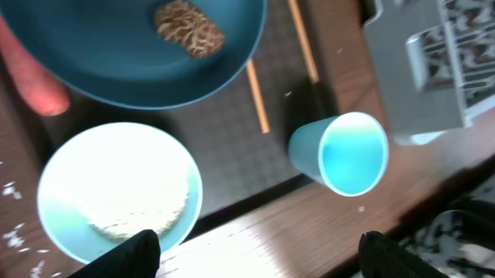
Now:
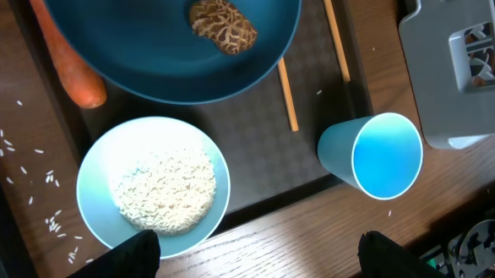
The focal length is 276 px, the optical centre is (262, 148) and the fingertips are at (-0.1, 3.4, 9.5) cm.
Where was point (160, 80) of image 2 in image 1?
[126, 85]
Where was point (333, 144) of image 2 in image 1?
[302, 144]
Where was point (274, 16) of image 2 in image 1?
[241, 20]
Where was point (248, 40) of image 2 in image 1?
[215, 43]
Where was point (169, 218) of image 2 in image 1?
[141, 225]
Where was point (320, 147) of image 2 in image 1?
[291, 148]
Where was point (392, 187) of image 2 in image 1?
[359, 183]
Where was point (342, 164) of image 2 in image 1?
[311, 164]
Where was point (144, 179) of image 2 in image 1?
[113, 187]
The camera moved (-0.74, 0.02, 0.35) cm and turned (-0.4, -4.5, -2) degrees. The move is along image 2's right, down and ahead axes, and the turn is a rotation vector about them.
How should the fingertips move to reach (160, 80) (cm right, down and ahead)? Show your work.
In image 1: (126, 85)
Lens distortion: small
Corrected for the turn = (126, 85) rotated by (0.4, 4.5, 2) degrees = (154, 81)
Shift in x = 154 - 160 = -6 px, too small to triangulate
Depth ~ 25.1 cm
Right of the camera = (x - centre x) * depth / focal length = (160 - 262) * 25.1 / 276 = -9.3 cm
Down from the camera = (y - centre y) * depth / focal length = (80 - 148) * 25.1 / 276 = -6.2 cm
Offset = (right, down, depth) - fingertips = (-9.3, -6.2, 25.1) - (-0.1, 3.4, 9.5) = (-9.2, -9.6, 15.6) cm
Between the fingers? no
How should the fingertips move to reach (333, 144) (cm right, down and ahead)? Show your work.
In image 1: (302, 144)
Lens distortion: small
Corrected for the turn = (302, 144) rotated by (0.4, 4.5, 2) degrees = (325, 144)
Shift in x = 325 - 333 = -8 px, too small to triangulate
Depth ~ 27.3 cm
Right of the camera = (x - centre x) * depth / focal length = (333 - 262) * 27.3 / 276 = 7.0 cm
Down from the camera = (y - centre y) * depth / focal length = (144 - 148) * 27.3 / 276 = -0.4 cm
Offset = (right, down, depth) - fingertips = (7.0, -0.4, 27.3) - (-0.1, 3.4, 9.5) = (7.1, -3.8, 17.8) cm
Between the fingers? no
